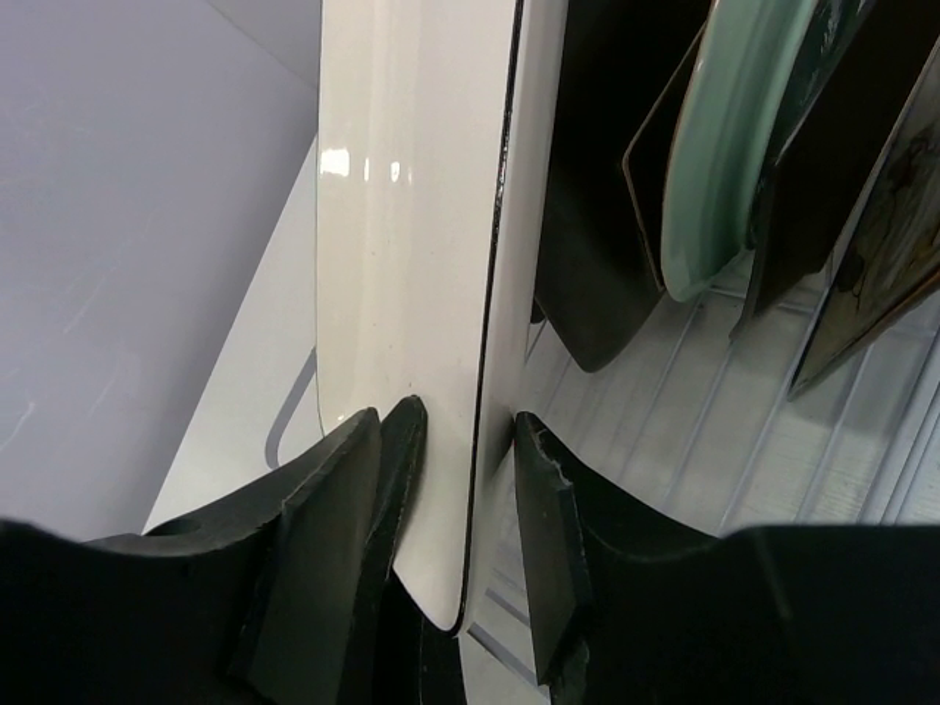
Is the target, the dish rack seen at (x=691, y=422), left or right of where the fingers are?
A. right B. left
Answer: A
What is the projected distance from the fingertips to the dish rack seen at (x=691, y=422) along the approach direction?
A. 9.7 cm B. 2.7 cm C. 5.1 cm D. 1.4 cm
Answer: A
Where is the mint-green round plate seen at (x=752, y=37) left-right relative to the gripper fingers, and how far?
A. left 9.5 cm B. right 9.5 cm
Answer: B
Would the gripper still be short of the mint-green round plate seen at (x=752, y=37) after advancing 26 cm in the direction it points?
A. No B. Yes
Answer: A
